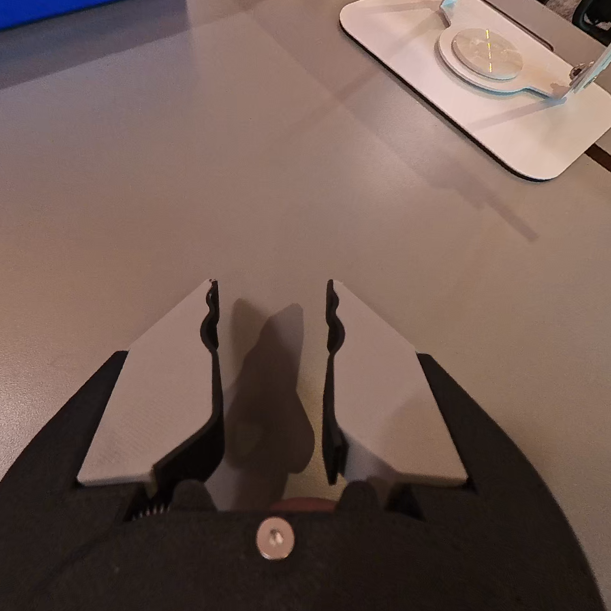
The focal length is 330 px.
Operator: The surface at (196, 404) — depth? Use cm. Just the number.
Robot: 7.4
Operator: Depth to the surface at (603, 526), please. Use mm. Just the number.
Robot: 169
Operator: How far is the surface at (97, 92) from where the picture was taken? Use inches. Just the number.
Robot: 8.0
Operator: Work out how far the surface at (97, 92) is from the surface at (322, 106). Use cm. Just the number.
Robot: 15.2
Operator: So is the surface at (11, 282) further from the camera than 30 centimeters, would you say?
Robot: No
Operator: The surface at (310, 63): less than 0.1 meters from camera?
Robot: No
